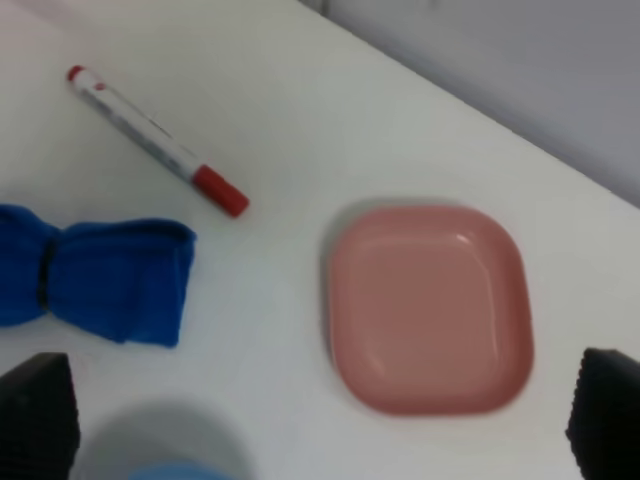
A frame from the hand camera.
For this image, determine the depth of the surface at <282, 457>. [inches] 14.2 inches
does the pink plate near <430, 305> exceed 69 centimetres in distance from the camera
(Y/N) N
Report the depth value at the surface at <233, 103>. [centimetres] 42.1 centimetres
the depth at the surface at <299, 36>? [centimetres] 44.4 centimetres
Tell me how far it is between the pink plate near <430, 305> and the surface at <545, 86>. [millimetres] 172 millimetres
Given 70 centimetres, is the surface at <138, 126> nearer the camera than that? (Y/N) Y
